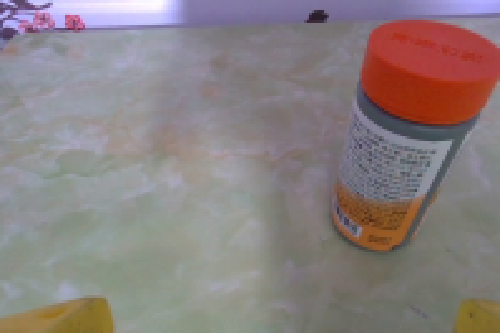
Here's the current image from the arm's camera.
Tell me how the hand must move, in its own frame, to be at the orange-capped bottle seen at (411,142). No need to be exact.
5 cm to the right, 2 cm up and 6 cm forward
